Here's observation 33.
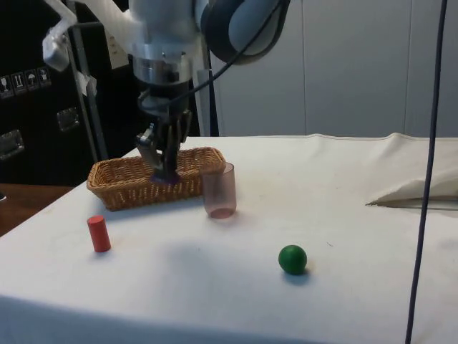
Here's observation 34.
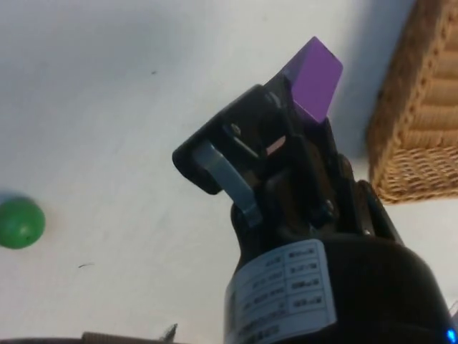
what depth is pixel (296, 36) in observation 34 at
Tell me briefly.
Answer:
I'd estimate 14.4 inches.
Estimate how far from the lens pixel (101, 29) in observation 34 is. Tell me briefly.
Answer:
Estimated at 12.8 inches.
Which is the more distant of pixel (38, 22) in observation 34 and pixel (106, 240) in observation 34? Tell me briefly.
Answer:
My answer is pixel (106, 240) in observation 34.
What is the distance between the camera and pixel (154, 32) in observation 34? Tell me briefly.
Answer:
Maybe 13.2 inches.
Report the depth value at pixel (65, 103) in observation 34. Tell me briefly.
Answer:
That's 13.8 inches.
